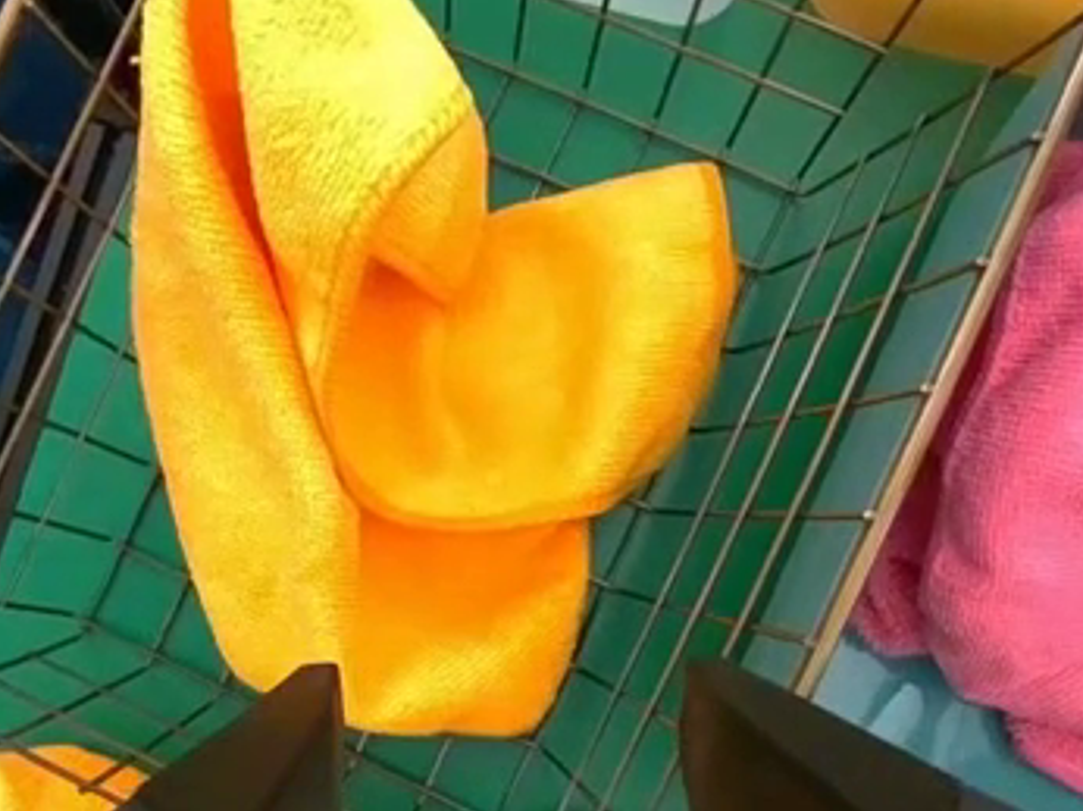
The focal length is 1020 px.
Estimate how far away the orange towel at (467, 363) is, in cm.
29.8
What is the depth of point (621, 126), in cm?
33.6
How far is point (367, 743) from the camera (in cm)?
33.3
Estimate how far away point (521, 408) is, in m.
0.306
